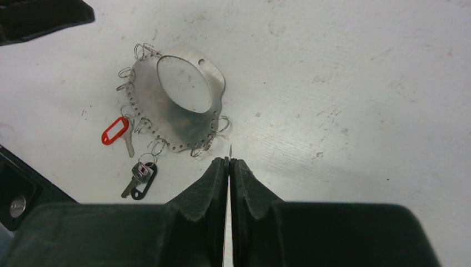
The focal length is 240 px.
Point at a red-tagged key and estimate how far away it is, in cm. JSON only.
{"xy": [118, 128], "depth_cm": 32.6}
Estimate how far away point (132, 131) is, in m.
0.32
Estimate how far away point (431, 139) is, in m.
0.21
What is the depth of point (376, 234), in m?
0.03
